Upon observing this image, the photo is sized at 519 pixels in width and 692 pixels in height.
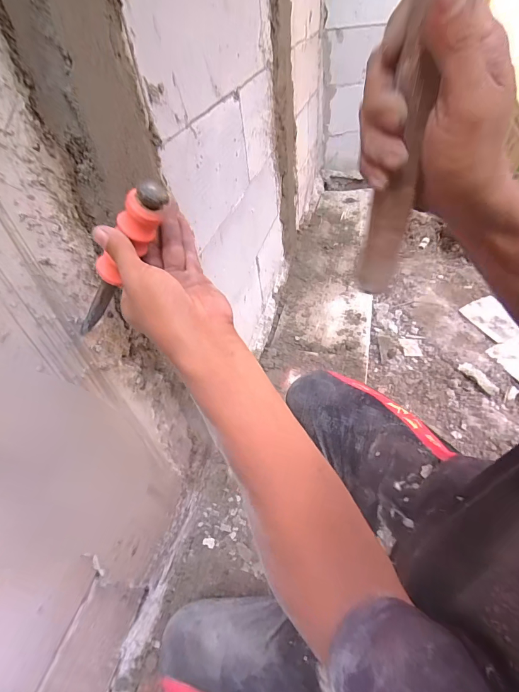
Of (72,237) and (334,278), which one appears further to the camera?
(334,278)

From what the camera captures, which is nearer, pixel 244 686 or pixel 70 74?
pixel 70 74

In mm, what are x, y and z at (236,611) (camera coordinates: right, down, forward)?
(-33, 378, 512)

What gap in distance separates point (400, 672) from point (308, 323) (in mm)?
1022

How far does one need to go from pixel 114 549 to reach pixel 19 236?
0.433 metres

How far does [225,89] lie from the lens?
28.02 inches

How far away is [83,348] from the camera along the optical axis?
40.8 cm

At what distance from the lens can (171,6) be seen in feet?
1.717

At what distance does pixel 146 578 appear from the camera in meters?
0.607

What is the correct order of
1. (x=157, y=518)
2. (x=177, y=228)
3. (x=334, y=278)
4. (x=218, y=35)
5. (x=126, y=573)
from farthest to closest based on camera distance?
1. (x=334, y=278)
2. (x=218, y=35)
3. (x=157, y=518)
4. (x=126, y=573)
5. (x=177, y=228)

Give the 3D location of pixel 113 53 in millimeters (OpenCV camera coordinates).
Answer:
(-161, -323, 396)

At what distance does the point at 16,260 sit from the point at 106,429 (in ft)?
0.750

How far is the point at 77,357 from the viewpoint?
0.400 metres

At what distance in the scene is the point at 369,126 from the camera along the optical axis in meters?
0.231

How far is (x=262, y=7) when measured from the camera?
35.58 inches

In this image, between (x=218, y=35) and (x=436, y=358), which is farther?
(x=436, y=358)

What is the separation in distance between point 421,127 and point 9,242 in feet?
1.080

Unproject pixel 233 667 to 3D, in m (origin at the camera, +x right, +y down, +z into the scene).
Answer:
(-0.032, 0.401, 0.448)

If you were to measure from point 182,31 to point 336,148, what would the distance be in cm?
148.8

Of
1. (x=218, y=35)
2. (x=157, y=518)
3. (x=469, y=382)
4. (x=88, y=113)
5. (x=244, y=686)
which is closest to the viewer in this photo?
(x=88, y=113)

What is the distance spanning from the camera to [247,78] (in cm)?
82.1

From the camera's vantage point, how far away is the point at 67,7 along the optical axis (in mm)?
328

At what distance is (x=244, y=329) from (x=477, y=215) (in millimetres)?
787
